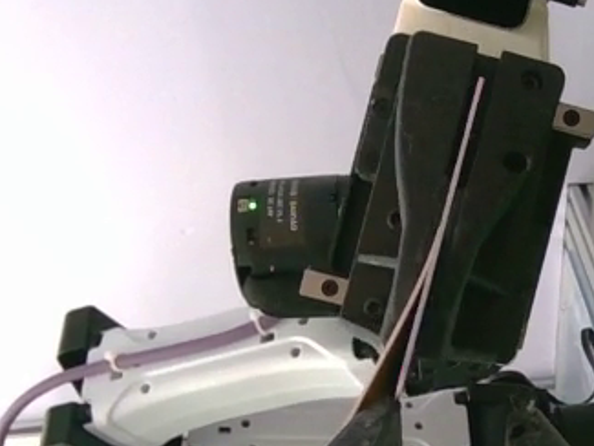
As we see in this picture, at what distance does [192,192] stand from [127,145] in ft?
0.25

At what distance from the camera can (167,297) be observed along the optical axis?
0.92m

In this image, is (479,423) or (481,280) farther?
(479,423)

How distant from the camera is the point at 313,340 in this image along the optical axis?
0.42 metres

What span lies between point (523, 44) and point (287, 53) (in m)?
0.48

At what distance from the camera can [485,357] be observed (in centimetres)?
24.9

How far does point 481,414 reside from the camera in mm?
556

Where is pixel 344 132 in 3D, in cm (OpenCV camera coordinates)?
(4.9, -8.6, 78.5)

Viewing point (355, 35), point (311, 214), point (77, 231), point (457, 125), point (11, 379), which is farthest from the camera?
point (11, 379)

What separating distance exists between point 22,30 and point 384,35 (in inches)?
12.17

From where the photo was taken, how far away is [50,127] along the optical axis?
81.5cm

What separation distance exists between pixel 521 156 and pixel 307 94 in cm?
53.8

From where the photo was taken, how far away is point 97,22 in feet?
2.46

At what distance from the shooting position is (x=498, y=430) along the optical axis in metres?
0.55

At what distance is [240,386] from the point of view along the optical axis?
445 millimetres

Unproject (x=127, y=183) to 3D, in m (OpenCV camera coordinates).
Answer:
(-0.161, -0.036, 0.843)

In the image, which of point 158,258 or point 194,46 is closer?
point 194,46

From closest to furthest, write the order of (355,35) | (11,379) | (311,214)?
(311,214) < (355,35) < (11,379)

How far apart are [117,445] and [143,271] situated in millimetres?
426

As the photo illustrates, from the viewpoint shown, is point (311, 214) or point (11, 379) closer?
point (311, 214)

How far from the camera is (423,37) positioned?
0.26 m

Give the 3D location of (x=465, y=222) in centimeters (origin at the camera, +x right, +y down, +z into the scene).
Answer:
(4.7, -0.1, 22.0)
